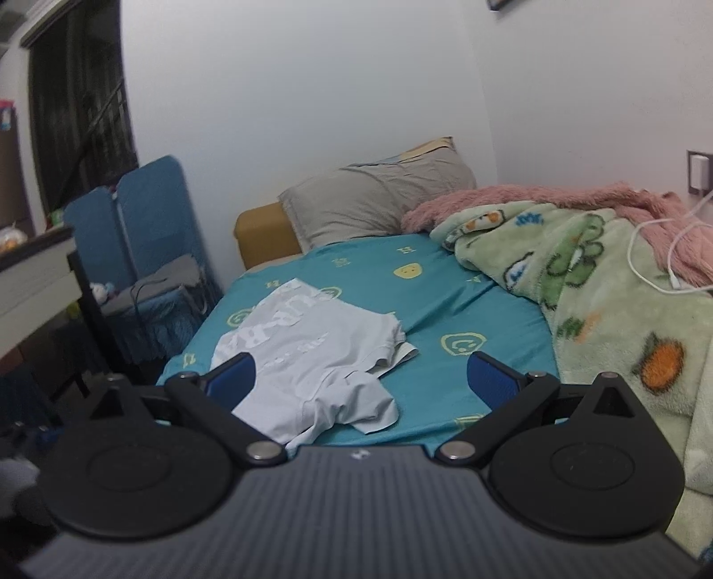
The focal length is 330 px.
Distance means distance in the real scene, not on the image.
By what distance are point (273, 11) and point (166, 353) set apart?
1.433m

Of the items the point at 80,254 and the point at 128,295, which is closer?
the point at 128,295

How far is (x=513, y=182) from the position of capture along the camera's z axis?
3.963 feet

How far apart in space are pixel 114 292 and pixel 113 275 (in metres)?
0.104

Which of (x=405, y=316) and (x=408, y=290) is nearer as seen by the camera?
(x=405, y=316)

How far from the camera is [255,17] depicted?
1.024 m

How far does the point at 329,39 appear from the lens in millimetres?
1090

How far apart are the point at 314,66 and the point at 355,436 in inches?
51.31

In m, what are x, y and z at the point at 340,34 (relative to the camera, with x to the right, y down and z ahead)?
(-0.091, -0.983, 1.084)

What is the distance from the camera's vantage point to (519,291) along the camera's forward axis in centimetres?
55.7

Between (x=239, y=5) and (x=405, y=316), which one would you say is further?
(x=239, y=5)

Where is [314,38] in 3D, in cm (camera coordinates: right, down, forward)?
(-19.4, -96.8, 108.3)

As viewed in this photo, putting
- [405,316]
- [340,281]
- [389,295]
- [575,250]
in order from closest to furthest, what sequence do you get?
[575,250]
[405,316]
[389,295]
[340,281]

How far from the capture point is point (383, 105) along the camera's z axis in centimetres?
120.0

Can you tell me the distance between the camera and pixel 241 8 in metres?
1.001

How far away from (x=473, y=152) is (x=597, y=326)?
1.149 metres

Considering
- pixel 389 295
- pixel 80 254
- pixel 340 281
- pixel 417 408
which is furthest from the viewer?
pixel 80 254

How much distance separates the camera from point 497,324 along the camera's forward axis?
0.514m

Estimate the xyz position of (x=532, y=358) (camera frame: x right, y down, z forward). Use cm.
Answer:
(23.7, 11.5, 41.1)

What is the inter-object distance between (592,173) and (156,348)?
151.4 centimetres

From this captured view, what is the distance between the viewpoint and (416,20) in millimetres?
1070

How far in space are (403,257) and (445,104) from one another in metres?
0.766

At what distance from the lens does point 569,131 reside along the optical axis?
0.759 metres
